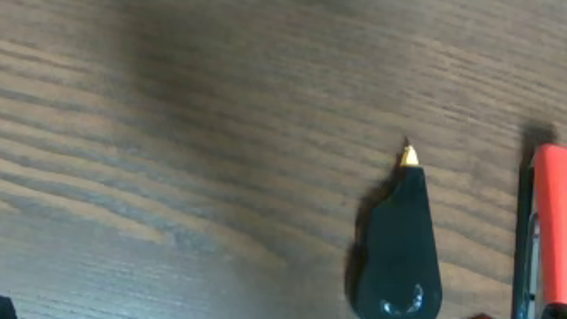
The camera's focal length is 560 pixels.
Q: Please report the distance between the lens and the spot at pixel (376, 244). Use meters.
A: 0.285 m.
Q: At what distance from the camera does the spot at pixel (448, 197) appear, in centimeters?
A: 31.1 cm.
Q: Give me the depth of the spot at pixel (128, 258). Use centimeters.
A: 27.7 cm.
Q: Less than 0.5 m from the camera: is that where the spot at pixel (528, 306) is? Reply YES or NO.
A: YES.
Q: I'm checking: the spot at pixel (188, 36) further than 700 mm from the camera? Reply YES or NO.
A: NO.
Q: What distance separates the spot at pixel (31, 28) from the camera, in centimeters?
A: 28.0 cm.
